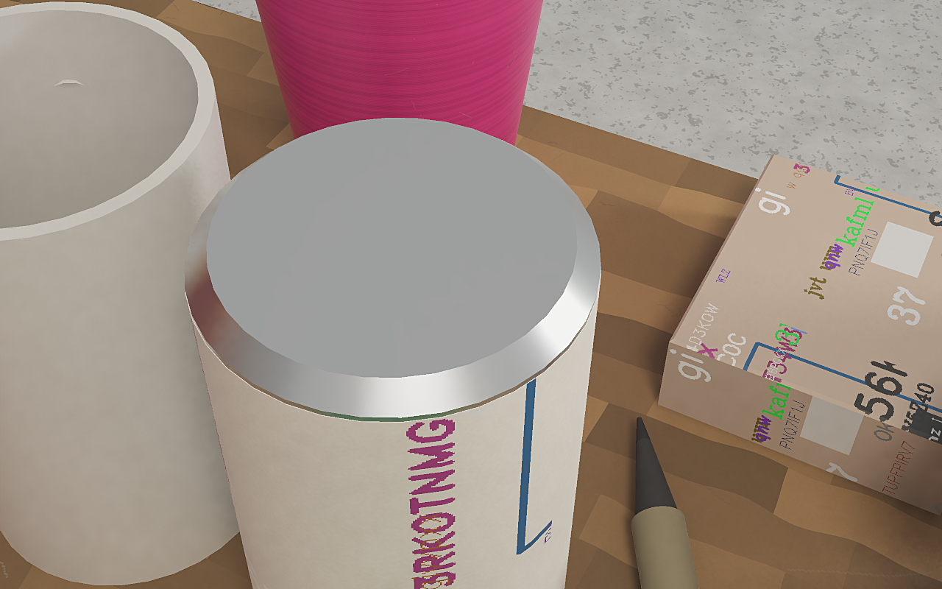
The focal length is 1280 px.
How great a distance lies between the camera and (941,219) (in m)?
0.34

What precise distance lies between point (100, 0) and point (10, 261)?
0.26 metres

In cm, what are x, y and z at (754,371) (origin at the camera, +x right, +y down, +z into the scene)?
(6.8, 1.8, 30.6)

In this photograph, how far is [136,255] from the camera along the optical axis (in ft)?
0.75

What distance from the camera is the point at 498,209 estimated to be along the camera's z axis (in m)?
0.20

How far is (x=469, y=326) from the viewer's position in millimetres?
187

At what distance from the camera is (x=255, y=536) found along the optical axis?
22.5 cm

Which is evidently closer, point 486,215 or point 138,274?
point 486,215

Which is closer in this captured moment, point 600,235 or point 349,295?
point 349,295

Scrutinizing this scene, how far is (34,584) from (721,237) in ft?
0.69

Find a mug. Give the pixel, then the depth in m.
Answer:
[104,295], 0.230 m

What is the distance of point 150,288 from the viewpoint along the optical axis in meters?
0.24

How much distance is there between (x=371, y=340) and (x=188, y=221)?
0.218 ft

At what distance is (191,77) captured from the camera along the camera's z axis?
0.822ft

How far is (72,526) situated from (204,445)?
0.03 m

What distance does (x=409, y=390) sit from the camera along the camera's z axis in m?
0.18

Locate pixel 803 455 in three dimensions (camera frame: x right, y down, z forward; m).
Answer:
(0.083, 0.040, 0.318)

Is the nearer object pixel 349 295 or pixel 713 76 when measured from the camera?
pixel 349 295
